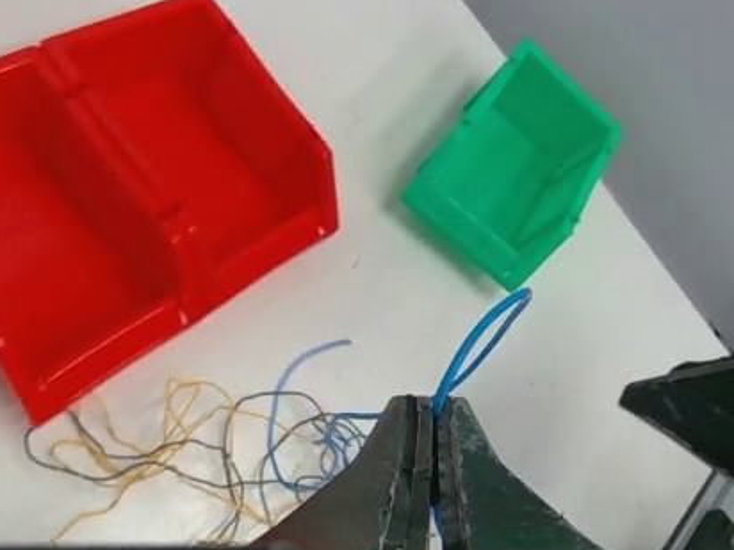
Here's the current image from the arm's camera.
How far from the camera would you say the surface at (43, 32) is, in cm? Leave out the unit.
56.5
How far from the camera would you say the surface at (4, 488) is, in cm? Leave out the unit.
45.1
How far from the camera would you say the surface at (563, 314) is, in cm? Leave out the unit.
66.9
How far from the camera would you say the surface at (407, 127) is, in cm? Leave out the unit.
67.4
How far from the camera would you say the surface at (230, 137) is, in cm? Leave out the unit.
58.8
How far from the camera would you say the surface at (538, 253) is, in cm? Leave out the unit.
60.8
